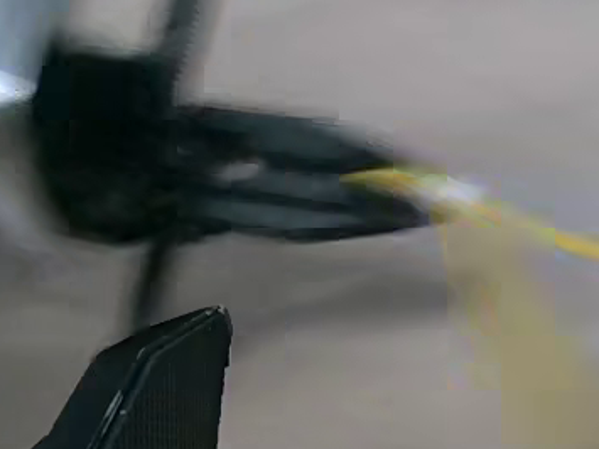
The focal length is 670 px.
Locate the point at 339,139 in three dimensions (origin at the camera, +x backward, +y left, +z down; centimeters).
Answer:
(-21.4, -1.3, -2.7)

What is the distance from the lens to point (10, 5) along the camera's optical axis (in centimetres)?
14.2

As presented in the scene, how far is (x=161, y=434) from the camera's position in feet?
0.253

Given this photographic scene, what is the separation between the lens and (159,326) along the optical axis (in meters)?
0.090

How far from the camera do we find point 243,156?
0.699 ft

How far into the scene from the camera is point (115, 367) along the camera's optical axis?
0.077 metres

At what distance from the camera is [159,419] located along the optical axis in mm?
77

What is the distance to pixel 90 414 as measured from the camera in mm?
70

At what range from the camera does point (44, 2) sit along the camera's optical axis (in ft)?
0.488

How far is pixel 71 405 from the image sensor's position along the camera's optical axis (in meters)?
0.073
